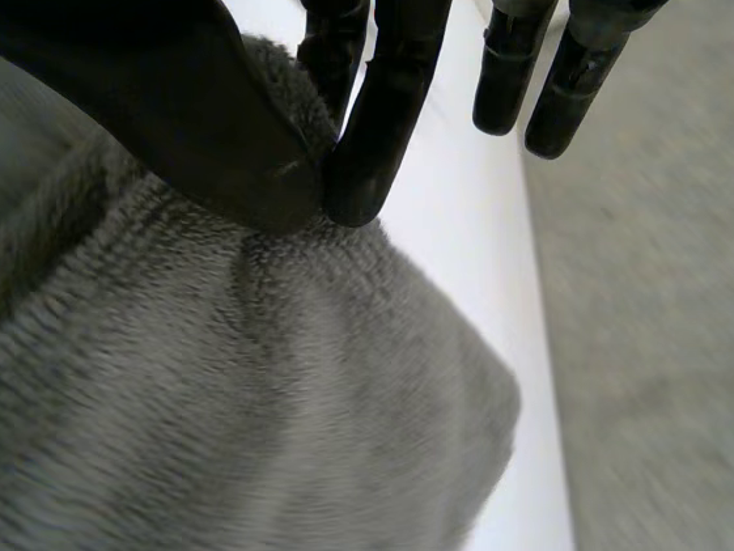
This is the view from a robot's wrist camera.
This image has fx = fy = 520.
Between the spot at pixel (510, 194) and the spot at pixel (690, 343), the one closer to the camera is the spot at pixel (690, 343).
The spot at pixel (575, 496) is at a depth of 59.3 centimeters.
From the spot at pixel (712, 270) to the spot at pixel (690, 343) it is 8.9 centimeters.
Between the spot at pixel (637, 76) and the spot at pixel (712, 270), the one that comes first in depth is the spot at pixel (712, 270).
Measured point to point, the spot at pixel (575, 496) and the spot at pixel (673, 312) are 23.9 centimeters apart.
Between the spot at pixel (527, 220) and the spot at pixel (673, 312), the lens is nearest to the spot at pixel (673, 312).
